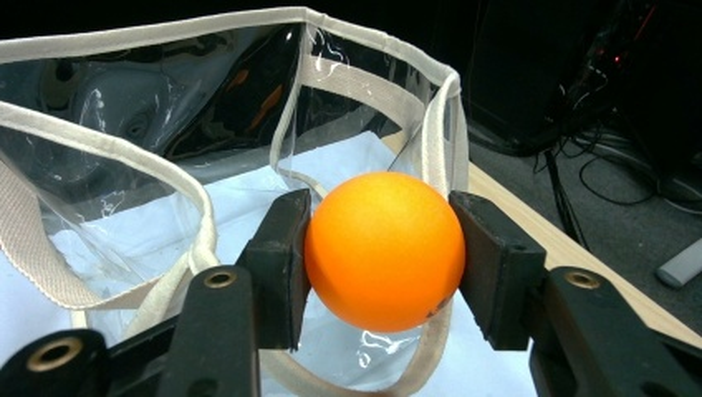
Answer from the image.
**Based on this photo, what's the distance between point <19, 116> and point <37, 162> in m? Number only.**
0.066

**Which of point <429, 33> or point <19, 116> is the shorter distance from the camera?**
point <19, 116>

**Point <654, 262> is how far from point <429, 33> in m? Number only.**
1.026

**point <679, 277> or point <37, 162> nearer to camera**
point <37, 162>

**Quick one: depth of point <356, 300> in m? Number only.**
0.081

**Find the distance between point <356, 300> and point <679, 277>. (Unit: m) Number only.**
1.381

**Depth reading at point <654, 262> in m? Number only.**
1.131

**What's the z-distance of point <447, 32> from the camera in m? Number only.**
1.215

